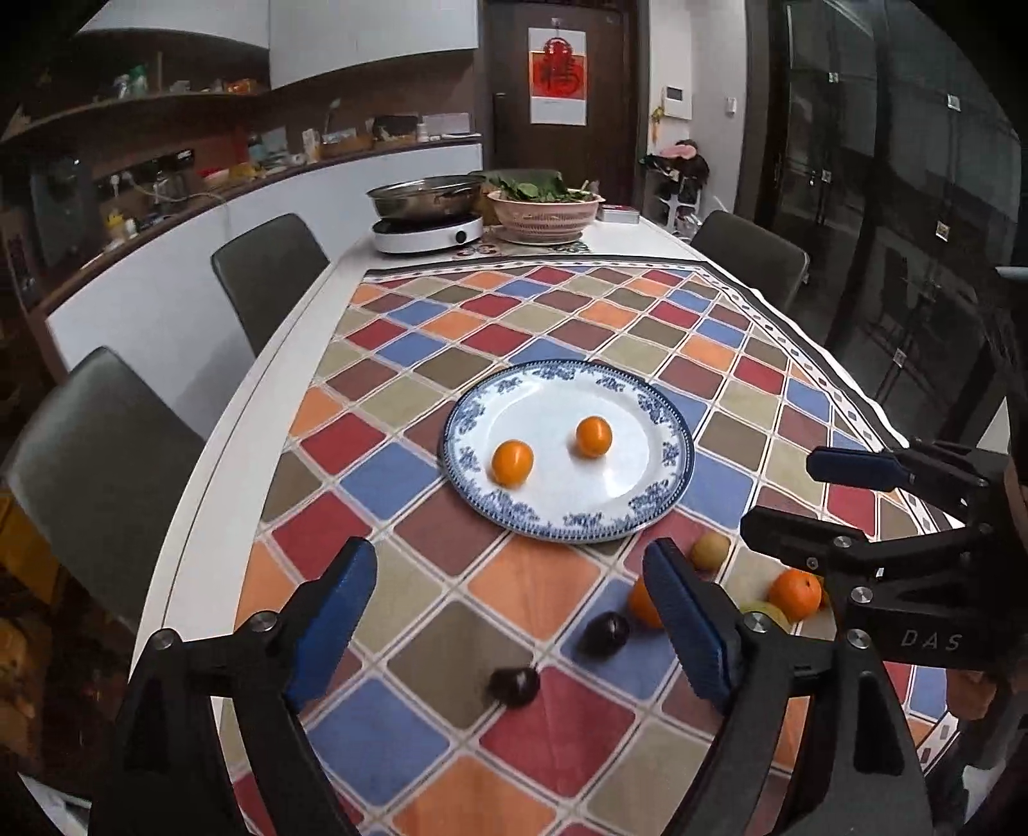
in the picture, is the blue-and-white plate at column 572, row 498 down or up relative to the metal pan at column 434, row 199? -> down
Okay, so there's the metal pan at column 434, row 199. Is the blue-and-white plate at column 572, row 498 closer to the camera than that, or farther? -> closer
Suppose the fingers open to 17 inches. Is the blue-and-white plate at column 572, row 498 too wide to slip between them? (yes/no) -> no
